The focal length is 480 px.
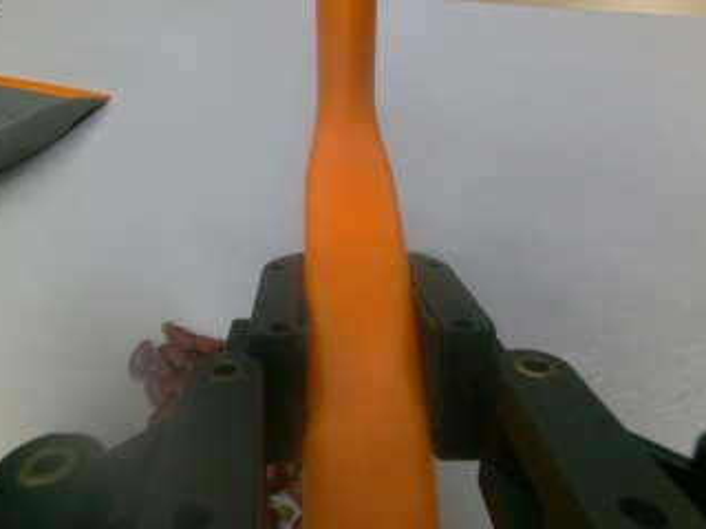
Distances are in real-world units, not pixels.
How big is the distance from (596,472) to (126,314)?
0.190 metres

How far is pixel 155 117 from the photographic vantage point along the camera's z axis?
28.6cm

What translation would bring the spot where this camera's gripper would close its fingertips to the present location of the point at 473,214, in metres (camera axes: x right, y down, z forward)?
(0.054, -0.028, 0.104)

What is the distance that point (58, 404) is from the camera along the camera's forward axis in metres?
0.174

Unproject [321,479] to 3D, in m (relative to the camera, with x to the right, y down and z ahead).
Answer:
(-0.005, 0.033, 0.073)

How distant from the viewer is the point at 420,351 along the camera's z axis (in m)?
0.085

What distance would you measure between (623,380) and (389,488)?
128 mm

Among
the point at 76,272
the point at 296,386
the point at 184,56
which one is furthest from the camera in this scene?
the point at 184,56

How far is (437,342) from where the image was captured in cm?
7.7

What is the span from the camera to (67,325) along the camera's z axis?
0.643 ft

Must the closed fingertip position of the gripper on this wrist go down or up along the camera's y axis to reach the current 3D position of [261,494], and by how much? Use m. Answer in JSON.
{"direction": "down", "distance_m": 0.017}

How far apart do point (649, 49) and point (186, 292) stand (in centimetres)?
28.3

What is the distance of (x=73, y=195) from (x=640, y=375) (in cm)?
27.1

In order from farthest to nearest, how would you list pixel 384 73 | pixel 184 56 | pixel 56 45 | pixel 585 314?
1. pixel 56 45
2. pixel 184 56
3. pixel 384 73
4. pixel 585 314

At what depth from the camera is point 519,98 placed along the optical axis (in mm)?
266

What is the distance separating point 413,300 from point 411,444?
26 millimetres

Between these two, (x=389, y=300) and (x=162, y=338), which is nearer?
(x=389, y=300)

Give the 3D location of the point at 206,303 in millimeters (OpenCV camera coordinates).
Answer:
(-62, 16, 198)

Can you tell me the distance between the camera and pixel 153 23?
0.368m

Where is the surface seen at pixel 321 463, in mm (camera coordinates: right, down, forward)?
(-5, 31, 74)

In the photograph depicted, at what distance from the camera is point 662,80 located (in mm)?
265

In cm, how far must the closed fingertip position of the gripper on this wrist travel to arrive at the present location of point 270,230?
11.6

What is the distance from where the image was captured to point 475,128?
25.3 centimetres

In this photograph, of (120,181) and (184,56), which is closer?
(120,181)

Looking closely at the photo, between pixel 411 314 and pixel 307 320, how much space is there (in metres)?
0.019

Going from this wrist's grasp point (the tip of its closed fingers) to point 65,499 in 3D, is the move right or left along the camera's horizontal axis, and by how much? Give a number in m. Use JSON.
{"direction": "left", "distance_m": 0.030}

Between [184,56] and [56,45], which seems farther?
[56,45]
